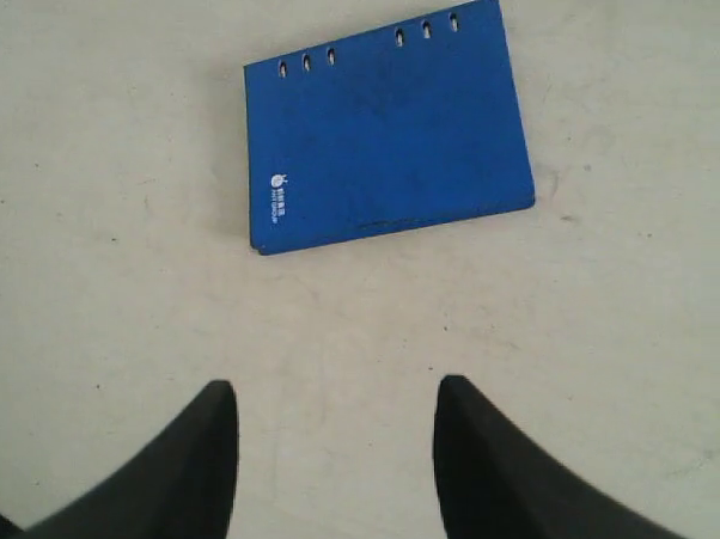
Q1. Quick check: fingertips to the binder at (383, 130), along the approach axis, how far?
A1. In the pointing direction, the distance still to close between the jaws and the binder at (383, 130) is 12.1 inches.

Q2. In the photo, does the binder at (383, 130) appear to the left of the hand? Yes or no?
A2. no

